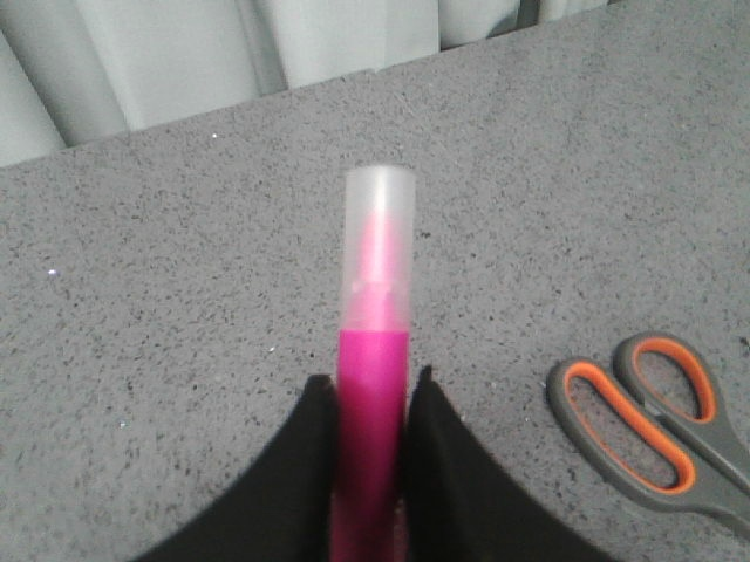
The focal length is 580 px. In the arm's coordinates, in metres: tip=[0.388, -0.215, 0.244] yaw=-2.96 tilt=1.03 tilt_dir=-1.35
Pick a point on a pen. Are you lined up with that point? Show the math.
Pen: at (375, 386)
Spot straight below the gripper: (373, 421)
Gap right in the picture: about 0.001 m
Gap up in the picture: about 0.000 m
Picture right, in the arm's axes = (cos(yaw), sin(yaw)) = (cos(-2.96), sin(-2.96)) = (-0.984, -0.181)
Picture up, in the arm's axes = (-sin(yaw), cos(yaw)) = (0.181, -0.984)
Move = gap right * picture right + gap up * picture up = 0.001 * (-0.984, -0.181) + 0.000 * (0.181, -0.984) = (-0.001, 0.000) m
New position = tip + move = (0.388, -0.215) + (-0.001, 0.000) = (0.387, -0.215) m
Length of the move = sqrt((-0.001)^2 + 0.000^2) = 0.001 m
Lined up (within 0.02 m)? 0.001 < 0.02, so yes
